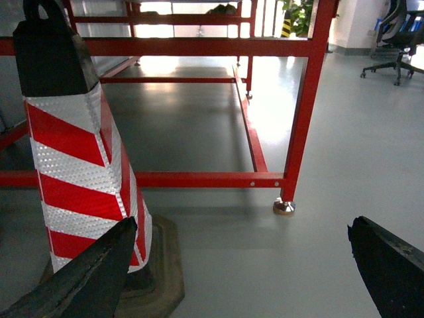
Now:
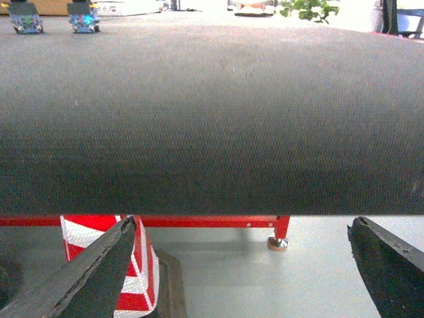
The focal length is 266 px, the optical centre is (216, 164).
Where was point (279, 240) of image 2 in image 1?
[286, 203]
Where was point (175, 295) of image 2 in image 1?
[171, 256]
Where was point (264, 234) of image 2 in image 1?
[269, 199]
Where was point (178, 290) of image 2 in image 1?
[174, 251]
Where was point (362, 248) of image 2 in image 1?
on the gripper
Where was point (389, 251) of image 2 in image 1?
on the gripper
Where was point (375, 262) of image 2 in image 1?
on the gripper
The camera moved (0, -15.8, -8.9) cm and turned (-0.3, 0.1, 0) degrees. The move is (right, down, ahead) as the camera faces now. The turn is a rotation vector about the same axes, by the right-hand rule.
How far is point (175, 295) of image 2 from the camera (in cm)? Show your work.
In image 1: (171, 256)
Lens distortion: small
Without the rotation = (171, 256) rotated by (0.3, -0.1, 0) degrees = (171, 254)
Parallax in y = 254 - 295 = -41 px
Pixels from centre = 254 - 164 = 90 px
Depth = (focal length * move down - pixels from centre * move ahead) / parallax = (266 * (-15.8) - 90 * (-8.9)) / (-41) = (-4202.8 - (-801)) / (-41) = -3401.8 / (-41) = 83.0 cm
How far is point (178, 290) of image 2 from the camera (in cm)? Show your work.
In image 1: (174, 251)
Lens distortion: small
Without the rotation = (174, 251) rotated by (0.3, -0.1, 0) degrees = (174, 249)
Parallax in y = 249 - 290 = -41 px
Pixels from centre = 249 - 164 = 85 px
Depth = (focal length * move down - pixels from centre * move ahead) / parallax = (266 * (-15.8) - 85 * (-8.9)) / (-41) = (-4202.8 - (-756.5)) / (-41) = -3446.3 / (-41) = 84.1 cm
